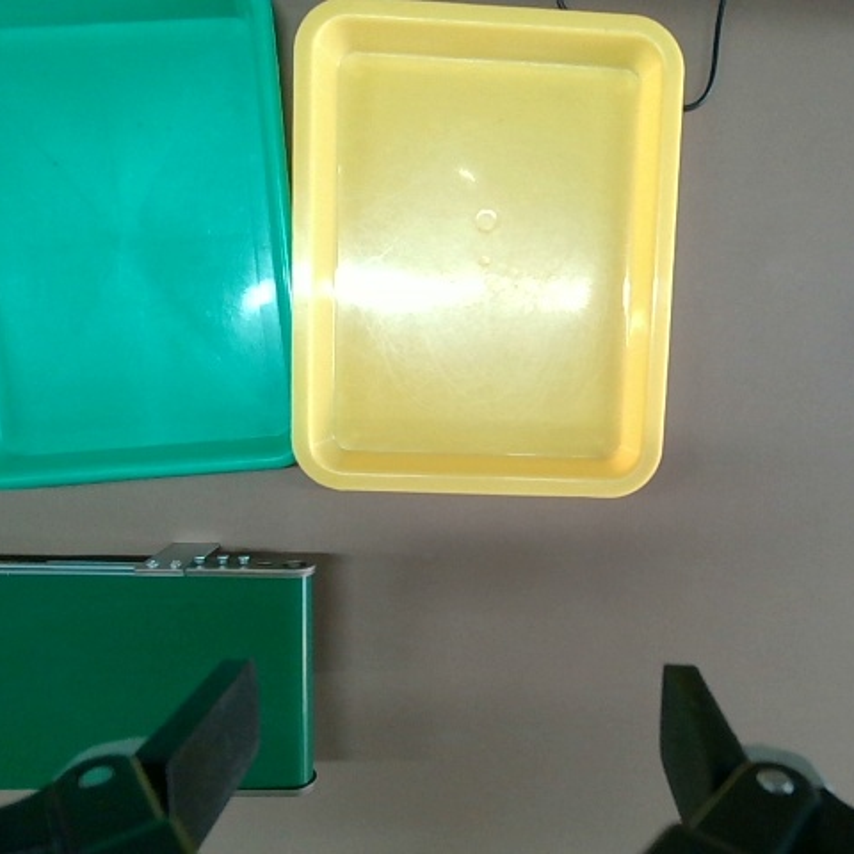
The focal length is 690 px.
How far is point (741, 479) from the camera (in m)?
0.534
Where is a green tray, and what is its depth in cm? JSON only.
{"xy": [107, 230], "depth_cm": 49.0}
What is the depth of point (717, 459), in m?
0.531
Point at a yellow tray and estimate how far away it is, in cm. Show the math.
Position in the image: (481, 248)
Edge pixels: (294, 242), (673, 255)
Span in pixels = √((673 − 294)² + (255 − 242)²) = 379 px
Physical span ≈ 26.4 cm
Depth = focal length × physical span / span in pixels = 690 × 26.4 / 379 = 48.1 cm
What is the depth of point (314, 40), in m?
0.456
